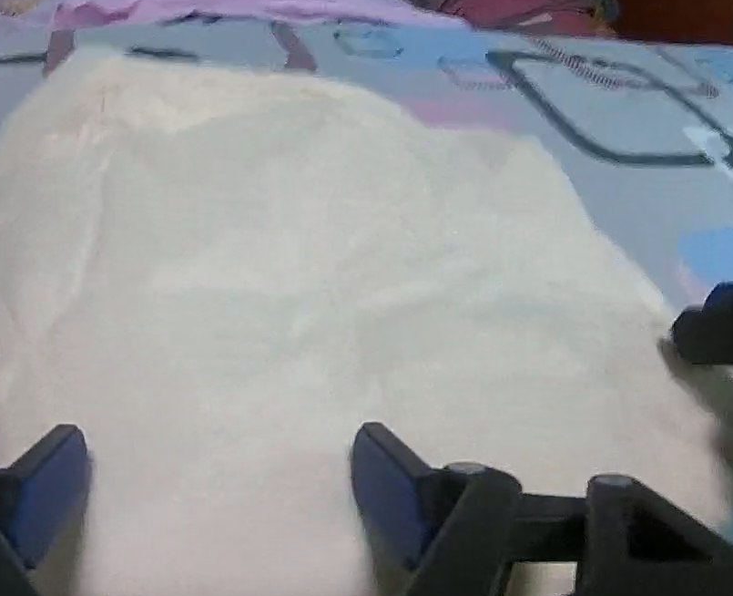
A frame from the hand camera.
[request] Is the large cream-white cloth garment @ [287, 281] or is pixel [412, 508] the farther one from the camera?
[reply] large cream-white cloth garment @ [287, 281]
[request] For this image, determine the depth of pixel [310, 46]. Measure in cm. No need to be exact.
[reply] 66
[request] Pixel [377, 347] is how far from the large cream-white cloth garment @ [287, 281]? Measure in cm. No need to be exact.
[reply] 3
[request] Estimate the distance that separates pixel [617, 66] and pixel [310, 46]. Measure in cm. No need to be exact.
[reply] 40
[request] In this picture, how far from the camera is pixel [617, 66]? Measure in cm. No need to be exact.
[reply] 79
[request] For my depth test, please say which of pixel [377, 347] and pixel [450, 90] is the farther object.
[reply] pixel [450, 90]
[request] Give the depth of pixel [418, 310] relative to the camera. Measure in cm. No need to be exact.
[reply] 20
